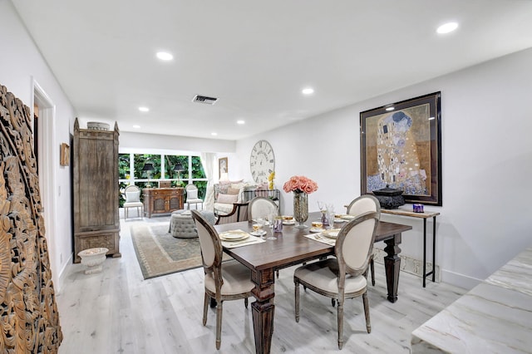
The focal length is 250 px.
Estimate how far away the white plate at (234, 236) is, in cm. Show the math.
Edge pixels: (219, 237), (249, 234)
Actual span ≈ 24.7 cm
Apparent span = sqrt((249 - 219)^2 + (237 - 234)^2) = 30 px
Depth = focal length * actual span / apparent span = 250 * 24.7 / 30 = 205.8 cm
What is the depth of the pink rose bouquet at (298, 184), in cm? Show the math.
Edge pixels: (283, 184), (318, 187)
Actual span ≈ 33.6 cm
Apparent span = sqrt((318 - 283)^2 + (187 - 184)^2) = 35 px
Depth = focal length * actual span / apparent span = 250 * 33.6 / 35 = 240.0 cm
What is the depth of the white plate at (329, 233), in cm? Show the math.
Edge pixels: (321, 233), (338, 233)
Actual span ≈ 14.7 cm
Apparent span = 338 - 321 = 17 px
Depth = focal length * actual span / apparent span = 250 * 14.7 / 17 = 216.2 cm
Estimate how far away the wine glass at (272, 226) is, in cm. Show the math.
Edge pixels: (272, 212), (271, 240)
Actual span ≈ 25.8 cm
Apparent span = sqrt((272 - 271)^2 + (240 - 212)^2) = 28 px
Depth = focal length * actual span / apparent span = 250 * 25.8 / 28 = 230.4 cm
